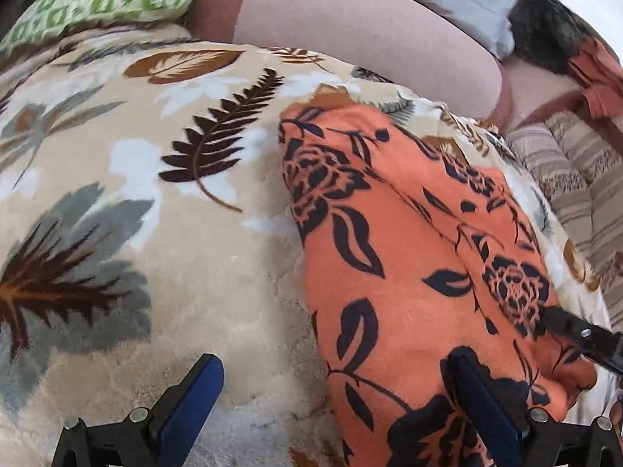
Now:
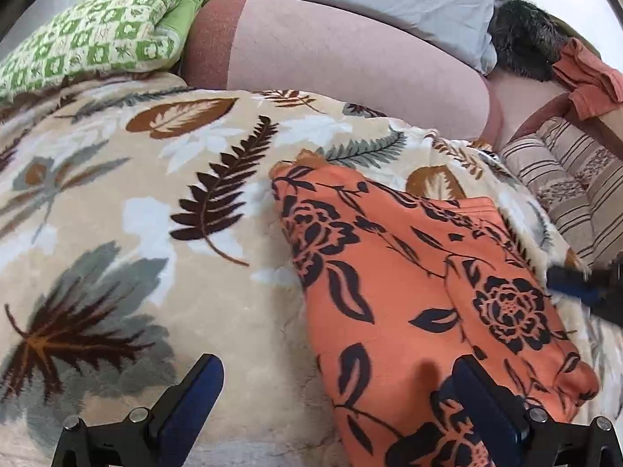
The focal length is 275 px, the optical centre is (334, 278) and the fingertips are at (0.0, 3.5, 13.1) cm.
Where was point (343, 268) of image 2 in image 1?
[351, 214]
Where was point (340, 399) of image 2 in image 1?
[339, 363]
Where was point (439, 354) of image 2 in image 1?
[452, 321]
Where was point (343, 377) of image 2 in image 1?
[344, 338]
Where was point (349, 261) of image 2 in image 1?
[358, 208]
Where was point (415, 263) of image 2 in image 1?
[427, 222]
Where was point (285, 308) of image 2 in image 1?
[279, 260]
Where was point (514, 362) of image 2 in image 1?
[522, 344]
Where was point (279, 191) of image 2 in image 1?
[284, 133]
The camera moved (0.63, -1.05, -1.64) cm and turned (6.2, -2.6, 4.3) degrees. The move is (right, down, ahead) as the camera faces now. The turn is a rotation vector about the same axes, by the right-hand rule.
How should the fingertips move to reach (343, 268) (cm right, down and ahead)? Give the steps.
Same point in image 1: (351, 214)
Lens distortion: small
With the camera's turn undone = (351, 214) rotated by (-6.2, 2.6, -4.3) degrees = (359, 243)
Disparity in y = 243 - 268 = -25 px
Pixels from centre = 243 - 278 = -35 px
Depth = (focal length · move down - pixels from centre · move ahead) / disparity = (275 · (-1.05) - (-35) · (-1.64)) / (-25) = (-288.75 - 57.4) / (-25) = -346.15 / (-25) = 13.8 cm
Right of the camera = (x - centre x) · depth / focal length = (343 - 334) · 13.8 / 275 = 0.5 cm
Down from the camera = (y - centre y) · depth / focal length = (268 - 278) · 13.8 / 275 = -0.5 cm
From the fingertips = (right, down, depth) - fingertips = (0.5, -0.5, 13.8) - (0.0, 3.5, 13.1) = (0.5, -4.0, 0.7) cm
Would closing now pinch that exact spot? no
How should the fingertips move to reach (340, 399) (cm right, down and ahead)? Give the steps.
Same point in image 1: (339, 363)
Lens distortion: small
With the camera's turn undone = (339, 363) rotated by (-6.2, 2.6, -4.3) degrees = (360, 396)
Disparity in x = 360 - 340 = 20 px
Pixels from centre = 360 - 334 = 26 px
Depth = (focal length · move right - pixels from centre · move ahead) / disparity = (275 · 0.63 - 26 · (-1.64)) / 20 = (173.25 - (-42.64)) / 20 = 215.89 / 20 = 10.8 cm
Right of the camera ≈ 0.2 cm
Down from the camera ≈ 5.1 cm
From the fingertips = (right, down, depth) - fingertips = (0.2, 5.1, 10.8) - (0.0, 3.5, 13.1) = (0.2, 1.6, -2.3) cm
Would closing now pinch that exact spot? maybe
